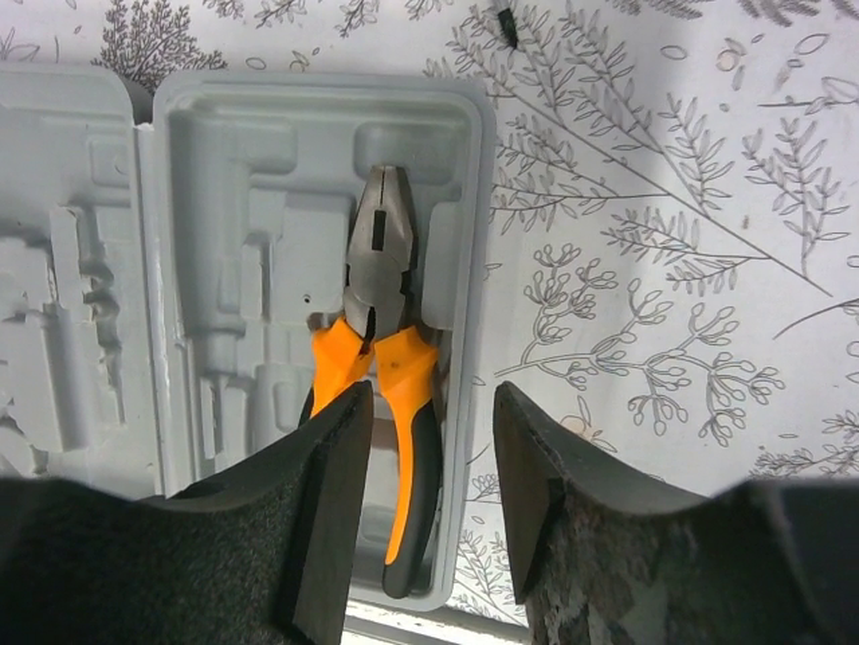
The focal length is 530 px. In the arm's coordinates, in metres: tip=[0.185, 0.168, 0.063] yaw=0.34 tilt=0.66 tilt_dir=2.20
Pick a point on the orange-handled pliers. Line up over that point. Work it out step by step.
Orange-handled pliers: at (371, 328)
Going straight down, the gripper lands at: (459, 349)
Error right in the image ≈ -0.031 m
Error up in the image ≈ 0.009 m
Image right, in the arm's axes = (cos(yaw), sin(yaw)) = (cos(0.34), sin(0.34)) = (0.943, 0.333)
Image up, in the arm's axes = (-sin(yaw), cos(yaw)) = (-0.333, 0.943)
Move = error right × image right + error up × image up = -0.031 × (0.943, 0.333) + 0.009 × (-0.333, 0.943) = (-0.032, -0.002) m
New position = tip + move = (0.185, 0.168) + (-0.032, -0.002) = (0.153, 0.166) m
Length of the move = √((-0.032)² + (-0.002)²) = 0.032 m
Already lined up (within 0.02 m)? 0.032 ≥ 0.02, so no
